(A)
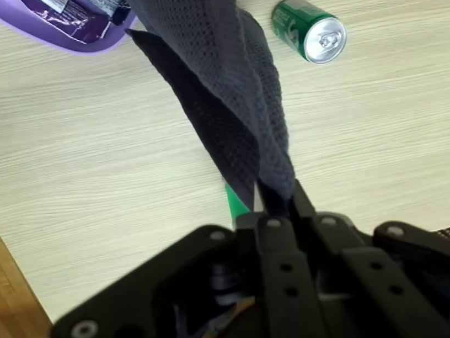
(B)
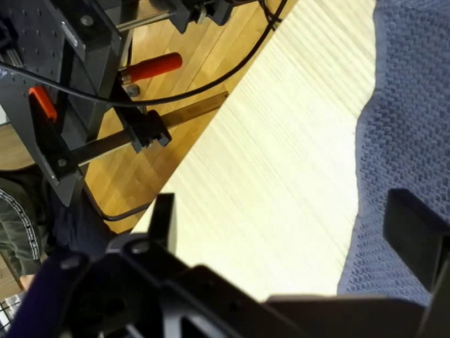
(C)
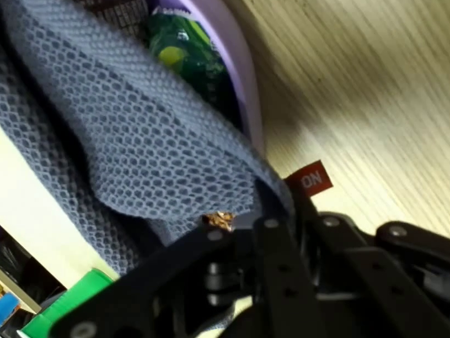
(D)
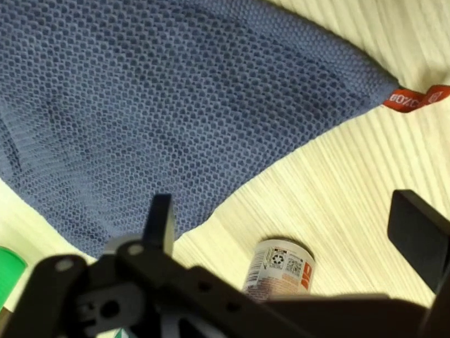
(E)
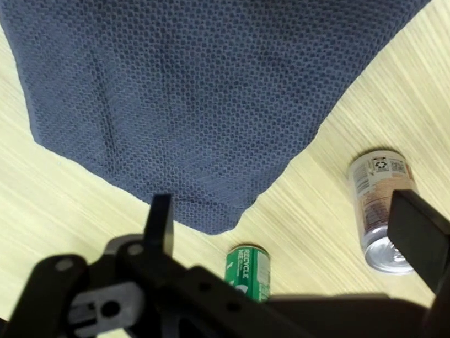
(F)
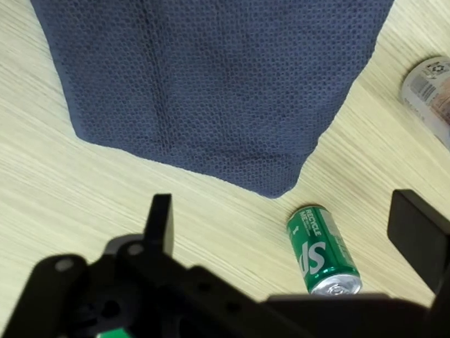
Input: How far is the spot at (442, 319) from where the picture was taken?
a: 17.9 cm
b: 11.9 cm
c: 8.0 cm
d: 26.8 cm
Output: c: 8.0 cm
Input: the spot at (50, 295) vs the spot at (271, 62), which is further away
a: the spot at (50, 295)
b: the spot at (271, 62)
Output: b: the spot at (271, 62)
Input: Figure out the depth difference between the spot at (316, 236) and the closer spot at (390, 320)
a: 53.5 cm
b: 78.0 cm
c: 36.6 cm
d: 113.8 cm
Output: c: 36.6 cm
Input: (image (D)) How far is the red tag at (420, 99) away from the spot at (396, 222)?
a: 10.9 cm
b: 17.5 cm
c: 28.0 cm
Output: a: 10.9 cm
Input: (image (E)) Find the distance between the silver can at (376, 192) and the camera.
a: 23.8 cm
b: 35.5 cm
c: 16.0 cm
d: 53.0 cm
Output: b: 35.5 cm
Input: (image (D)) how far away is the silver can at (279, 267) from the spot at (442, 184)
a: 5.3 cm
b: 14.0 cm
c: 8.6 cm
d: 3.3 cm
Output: b: 14.0 cm
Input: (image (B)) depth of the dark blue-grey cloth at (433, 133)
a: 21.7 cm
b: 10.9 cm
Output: a: 21.7 cm
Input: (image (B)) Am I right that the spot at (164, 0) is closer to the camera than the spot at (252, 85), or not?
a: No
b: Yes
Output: b: Yes
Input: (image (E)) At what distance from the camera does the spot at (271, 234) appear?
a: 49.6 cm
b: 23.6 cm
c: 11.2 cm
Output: a: 49.6 cm
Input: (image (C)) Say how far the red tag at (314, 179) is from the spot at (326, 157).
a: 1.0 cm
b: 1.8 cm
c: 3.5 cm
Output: c: 3.5 cm
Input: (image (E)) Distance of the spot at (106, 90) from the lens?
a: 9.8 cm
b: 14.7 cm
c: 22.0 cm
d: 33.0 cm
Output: d: 33.0 cm
